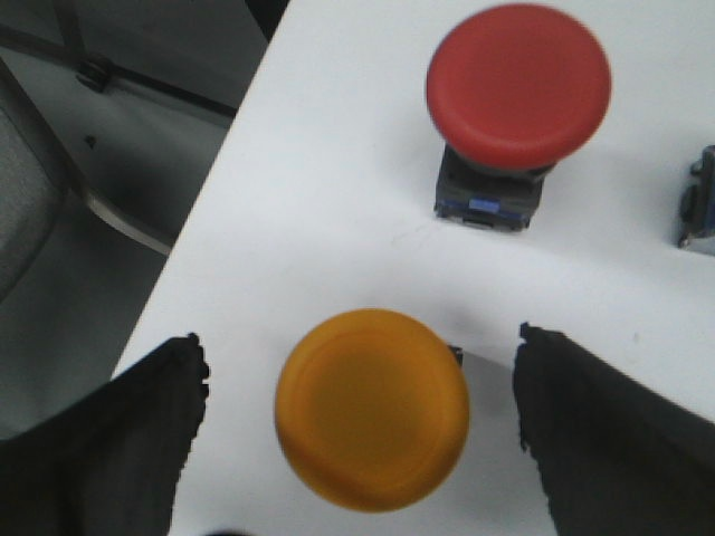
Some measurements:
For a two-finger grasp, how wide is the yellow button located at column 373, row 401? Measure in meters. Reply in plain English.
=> In reality, the yellow button located at column 373, row 401 is 0.038m wide.
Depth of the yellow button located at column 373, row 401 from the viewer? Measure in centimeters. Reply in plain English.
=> In this image, the depth of the yellow button located at column 373, row 401 is roughly 10.5cm.
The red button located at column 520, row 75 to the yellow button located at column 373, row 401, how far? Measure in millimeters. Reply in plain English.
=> The actual distance between the red button located at column 520, row 75 and the yellow button located at column 373, row 401 is close to 73mm.
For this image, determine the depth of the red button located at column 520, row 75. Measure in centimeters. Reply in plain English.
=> Along the camera's viewing axis, the red button located at column 520, row 75 is 11.5cm out.
